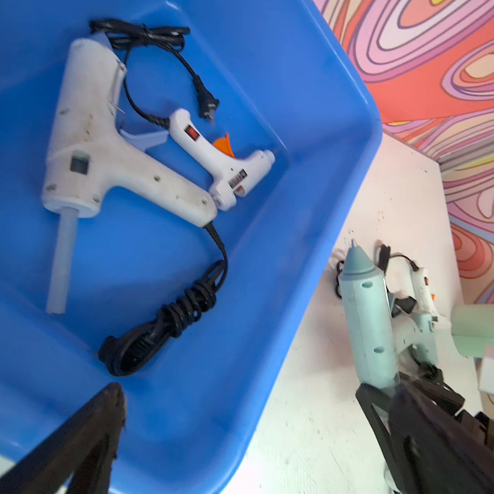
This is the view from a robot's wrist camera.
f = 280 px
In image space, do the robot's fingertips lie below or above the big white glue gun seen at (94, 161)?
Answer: below
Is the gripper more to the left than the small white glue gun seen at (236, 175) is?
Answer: no
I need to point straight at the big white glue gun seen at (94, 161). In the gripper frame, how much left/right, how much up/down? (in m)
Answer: left 0.128 m and up 0.043 m
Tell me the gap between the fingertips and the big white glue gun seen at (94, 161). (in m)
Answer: 0.210 m
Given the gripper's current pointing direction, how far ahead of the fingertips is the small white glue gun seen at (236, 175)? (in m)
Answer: 0.253 m
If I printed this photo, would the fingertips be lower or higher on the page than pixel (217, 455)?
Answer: higher
